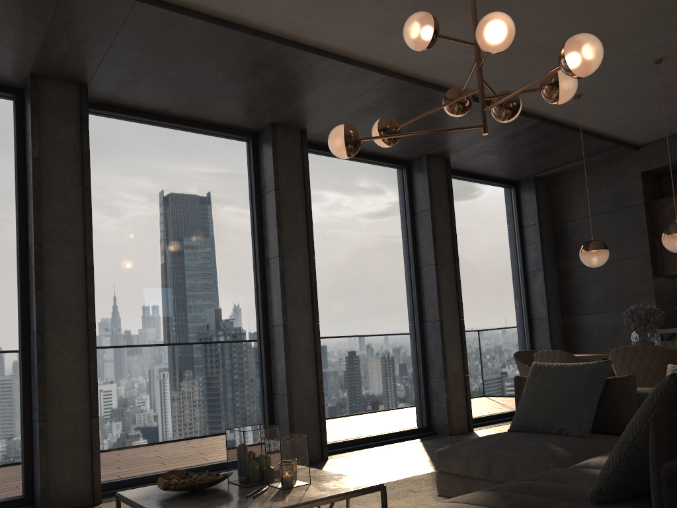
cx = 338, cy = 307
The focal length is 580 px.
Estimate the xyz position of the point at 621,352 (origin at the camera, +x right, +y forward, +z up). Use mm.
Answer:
(1946, 4020, -307)

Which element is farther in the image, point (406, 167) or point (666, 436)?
point (406, 167)

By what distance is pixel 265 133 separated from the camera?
17.3 feet

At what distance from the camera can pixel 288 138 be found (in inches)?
209

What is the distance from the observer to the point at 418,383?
629cm

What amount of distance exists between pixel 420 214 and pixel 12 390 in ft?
13.9

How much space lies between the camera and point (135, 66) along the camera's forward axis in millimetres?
4074

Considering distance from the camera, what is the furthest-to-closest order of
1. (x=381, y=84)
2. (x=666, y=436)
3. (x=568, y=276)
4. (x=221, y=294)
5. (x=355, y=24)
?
(x=568, y=276) → (x=221, y=294) → (x=381, y=84) → (x=355, y=24) → (x=666, y=436)

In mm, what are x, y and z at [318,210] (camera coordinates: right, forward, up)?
(-199, 5757, 961)

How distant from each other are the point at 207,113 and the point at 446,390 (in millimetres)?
3559

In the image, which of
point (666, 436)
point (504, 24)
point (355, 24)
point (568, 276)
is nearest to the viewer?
point (666, 436)

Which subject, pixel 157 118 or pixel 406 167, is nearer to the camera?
pixel 157 118

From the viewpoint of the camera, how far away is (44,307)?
3985 millimetres

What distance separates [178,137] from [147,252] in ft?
3.45

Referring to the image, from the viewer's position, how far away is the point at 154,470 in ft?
15.0

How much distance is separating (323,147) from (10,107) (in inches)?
108

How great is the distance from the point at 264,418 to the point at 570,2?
3.90m

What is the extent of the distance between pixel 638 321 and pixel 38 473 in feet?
14.9

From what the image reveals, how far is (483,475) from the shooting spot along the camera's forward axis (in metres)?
3.04

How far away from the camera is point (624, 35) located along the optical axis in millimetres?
4204

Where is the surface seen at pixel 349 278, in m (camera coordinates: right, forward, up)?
(0.11, 5.89, 0.29)

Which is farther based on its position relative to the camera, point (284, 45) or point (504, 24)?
point (284, 45)

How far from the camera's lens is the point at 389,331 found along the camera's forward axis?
20.1 feet
